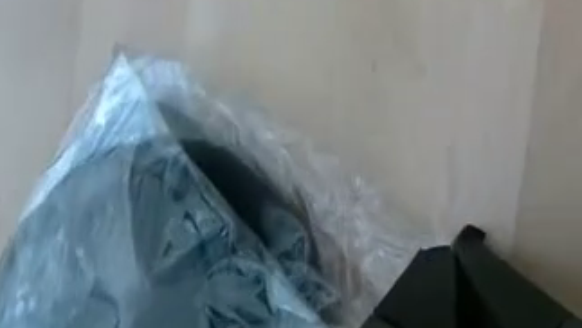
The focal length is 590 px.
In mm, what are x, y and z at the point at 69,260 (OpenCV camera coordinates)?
(-47, 21, 136)

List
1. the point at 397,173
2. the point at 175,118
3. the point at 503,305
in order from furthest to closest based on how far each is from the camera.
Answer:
the point at 175,118 > the point at 397,173 > the point at 503,305

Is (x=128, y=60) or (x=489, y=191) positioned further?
(x=128, y=60)

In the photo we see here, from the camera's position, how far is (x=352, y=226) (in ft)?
0.353

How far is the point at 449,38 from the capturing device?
0.095 metres

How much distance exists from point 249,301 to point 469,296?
0.146 ft

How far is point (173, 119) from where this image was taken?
125 millimetres

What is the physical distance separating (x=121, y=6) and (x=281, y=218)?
0.068 metres

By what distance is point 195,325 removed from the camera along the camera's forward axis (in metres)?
0.116

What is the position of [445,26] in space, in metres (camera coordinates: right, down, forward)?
(0.026, -0.023, 0.096)

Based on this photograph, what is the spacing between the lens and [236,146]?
120 millimetres

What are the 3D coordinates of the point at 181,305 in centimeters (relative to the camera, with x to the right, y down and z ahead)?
(-2.0, 2.7, 11.7)

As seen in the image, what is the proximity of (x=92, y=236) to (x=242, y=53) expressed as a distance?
0.050 meters

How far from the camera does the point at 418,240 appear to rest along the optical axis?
10.1 centimetres

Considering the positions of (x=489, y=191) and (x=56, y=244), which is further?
(x=56, y=244)

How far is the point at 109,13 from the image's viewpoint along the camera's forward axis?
0.147m

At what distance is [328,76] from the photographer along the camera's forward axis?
11.1cm

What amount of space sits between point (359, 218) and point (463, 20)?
4.0cm

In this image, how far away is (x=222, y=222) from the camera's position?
0.114 metres

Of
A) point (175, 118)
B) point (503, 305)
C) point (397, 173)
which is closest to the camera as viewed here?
point (503, 305)

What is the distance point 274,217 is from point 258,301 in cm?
1.6

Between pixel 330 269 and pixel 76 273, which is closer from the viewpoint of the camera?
pixel 330 269
